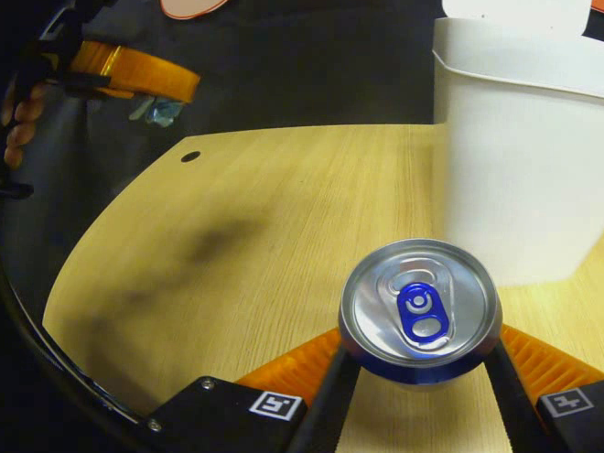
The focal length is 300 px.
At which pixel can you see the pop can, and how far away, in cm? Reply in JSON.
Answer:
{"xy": [419, 308], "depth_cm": 9.5}

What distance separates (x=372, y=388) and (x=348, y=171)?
0.358 metres

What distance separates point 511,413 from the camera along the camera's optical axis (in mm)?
61

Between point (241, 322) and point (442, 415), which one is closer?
point (442, 415)

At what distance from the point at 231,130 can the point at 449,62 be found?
2.187ft

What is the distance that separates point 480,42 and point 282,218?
327 mm

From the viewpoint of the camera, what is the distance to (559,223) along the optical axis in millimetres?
162

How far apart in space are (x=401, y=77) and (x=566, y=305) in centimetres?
51.0

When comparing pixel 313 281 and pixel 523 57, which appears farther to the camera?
pixel 313 281

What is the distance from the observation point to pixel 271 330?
26.2cm

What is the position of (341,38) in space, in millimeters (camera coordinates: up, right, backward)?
(384, 38, -437)

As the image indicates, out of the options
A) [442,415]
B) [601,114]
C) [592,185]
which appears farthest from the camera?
[442,415]

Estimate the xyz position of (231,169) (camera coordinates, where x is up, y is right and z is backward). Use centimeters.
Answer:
(11.6, -14.2, -54.8)

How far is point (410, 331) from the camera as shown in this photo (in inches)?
3.68

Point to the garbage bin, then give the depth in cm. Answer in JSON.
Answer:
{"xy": [533, 167], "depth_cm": 14.0}

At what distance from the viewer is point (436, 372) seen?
0.086m

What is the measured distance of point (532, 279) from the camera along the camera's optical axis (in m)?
0.219

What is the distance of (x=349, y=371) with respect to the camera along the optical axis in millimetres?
116

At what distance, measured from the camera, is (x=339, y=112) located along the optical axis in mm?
582
